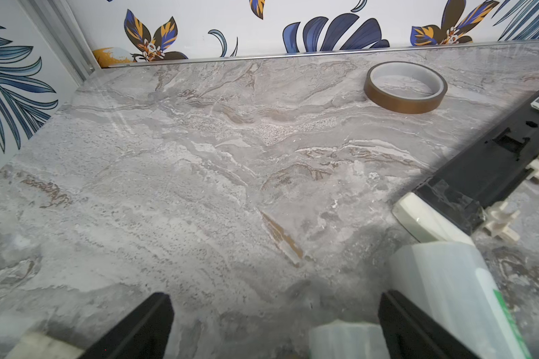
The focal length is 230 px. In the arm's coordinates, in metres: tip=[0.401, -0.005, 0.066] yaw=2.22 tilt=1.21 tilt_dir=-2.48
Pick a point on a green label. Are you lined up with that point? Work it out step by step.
Green label: pixel (497, 294)
Going straight down, the gripper lands at: (279, 337)
Error right in the picture ~ 0.100 m
Error up in the picture ~ 0.006 m
Picture right, in the arm's axes = (cos(yaw), sin(yaw)) = (cos(2.22), sin(2.22)) = (-0.605, 0.797)
Picture up, in the arm's axes = (-sin(yaw), cos(yaw)) = (-0.797, -0.605)
Move = error right * picture right + error up * picture up = 0.100 * (-0.605, 0.797) + 0.006 * (-0.797, -0.605) = (-0.065, 0.076) m
Goal = tip + move = (0.401, -0.005) + (-0.065, 0.076) = (0.336, 0.071) m
Distance to move = sqrt((-0.065)**2 + 0.076**2) = 0.100 m
Lined up (within 0.02 m)? 0.100 >= 0.02, so no
